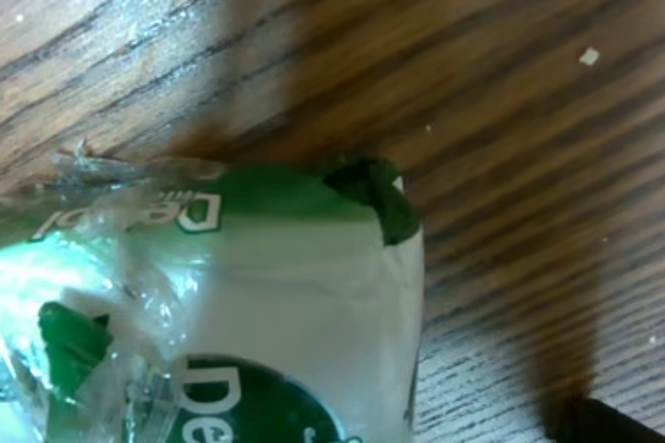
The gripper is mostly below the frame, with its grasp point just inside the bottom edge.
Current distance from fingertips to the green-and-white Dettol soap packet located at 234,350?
4.2 cm
